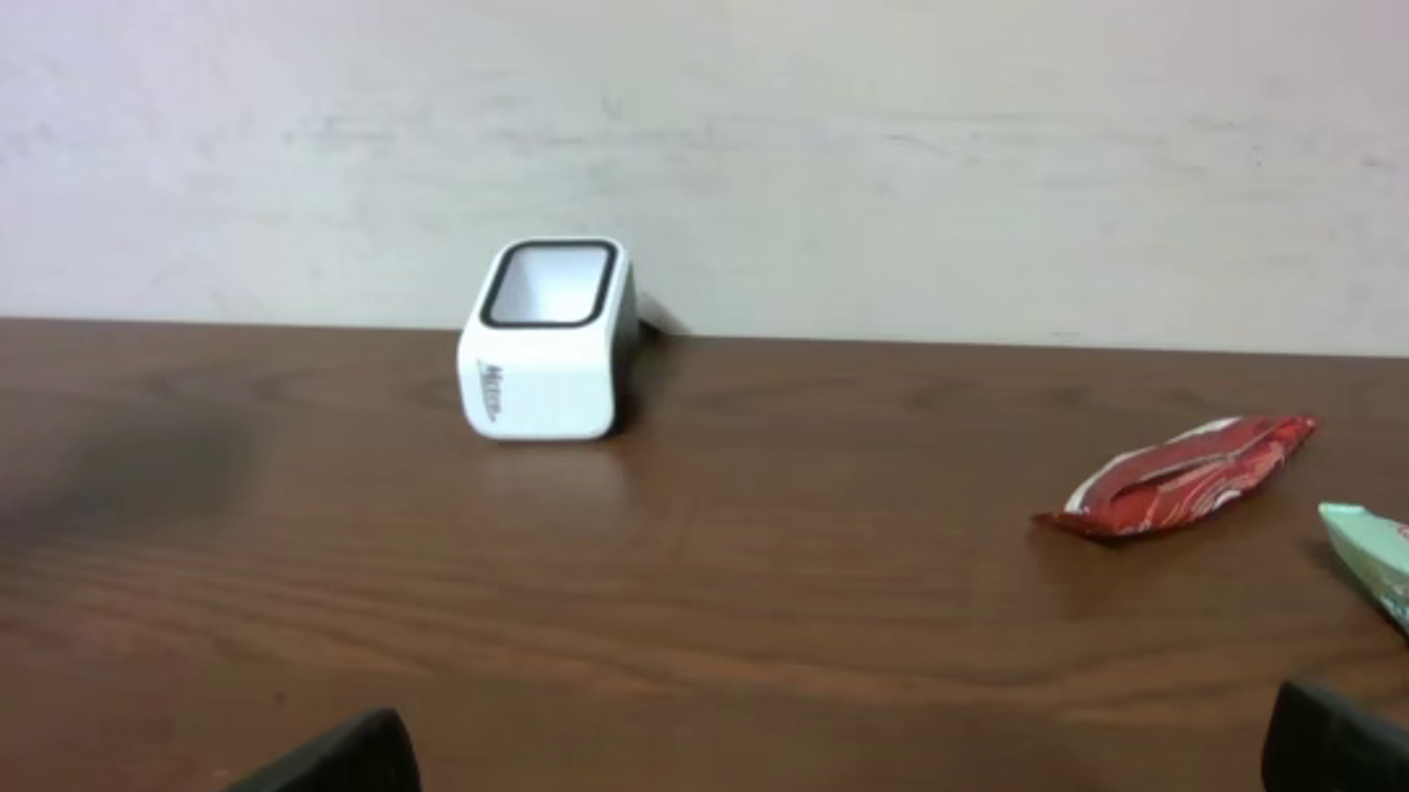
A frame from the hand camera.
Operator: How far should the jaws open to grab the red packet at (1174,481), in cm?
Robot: 4.1 centimetres
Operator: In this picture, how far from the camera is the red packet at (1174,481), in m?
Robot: 0.404 metres
